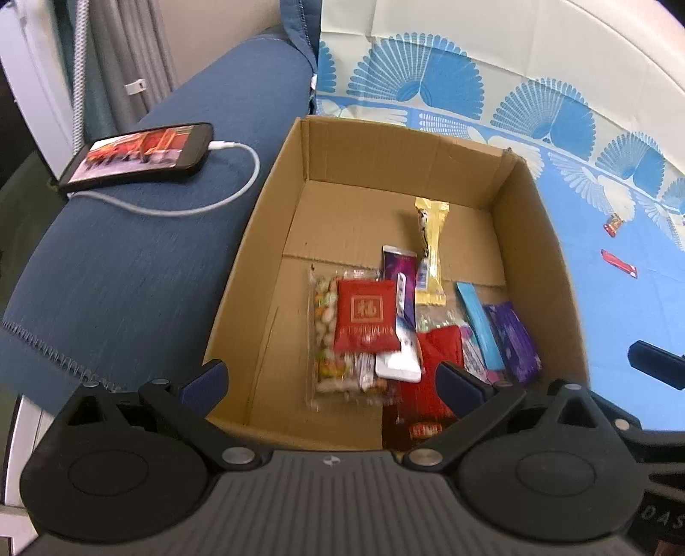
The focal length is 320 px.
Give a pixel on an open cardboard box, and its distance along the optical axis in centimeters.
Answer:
[535,239], 28.6 centimeters

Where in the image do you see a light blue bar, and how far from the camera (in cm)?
(479, 329), 29.2 cm

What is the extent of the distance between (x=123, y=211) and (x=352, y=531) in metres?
0.26

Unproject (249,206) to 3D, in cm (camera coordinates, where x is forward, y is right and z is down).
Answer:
(26.1, -7.3, -6.8)

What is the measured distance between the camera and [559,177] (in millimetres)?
494

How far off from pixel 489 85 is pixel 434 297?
0.47 metres

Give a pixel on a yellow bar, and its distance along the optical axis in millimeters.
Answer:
(430, 248), 316 millimeters

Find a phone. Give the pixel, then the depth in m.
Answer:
(136, 152), 0.230 m

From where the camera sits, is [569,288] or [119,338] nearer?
[119,338]

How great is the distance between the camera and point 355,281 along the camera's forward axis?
300mm

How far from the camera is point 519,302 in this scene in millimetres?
304

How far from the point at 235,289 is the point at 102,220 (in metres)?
0.13

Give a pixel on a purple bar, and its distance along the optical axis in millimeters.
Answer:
[514, 342], 266 millimeters

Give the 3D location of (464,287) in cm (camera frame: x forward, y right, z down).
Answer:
(33.2, 14.3, 0.1)

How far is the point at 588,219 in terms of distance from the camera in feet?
1.45

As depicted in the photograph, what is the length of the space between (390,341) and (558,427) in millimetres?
200

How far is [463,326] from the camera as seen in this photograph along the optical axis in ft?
0.97

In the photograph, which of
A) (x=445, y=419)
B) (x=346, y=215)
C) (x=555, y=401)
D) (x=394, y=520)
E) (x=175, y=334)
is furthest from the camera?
(x=346, y=215)

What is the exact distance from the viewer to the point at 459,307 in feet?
1.04

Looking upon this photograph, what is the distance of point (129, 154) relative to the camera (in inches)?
8.98

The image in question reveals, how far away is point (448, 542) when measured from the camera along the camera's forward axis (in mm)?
36

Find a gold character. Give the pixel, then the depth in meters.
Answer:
(364, 312), 0.276 meters

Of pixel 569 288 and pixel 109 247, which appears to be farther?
pixel 569 288
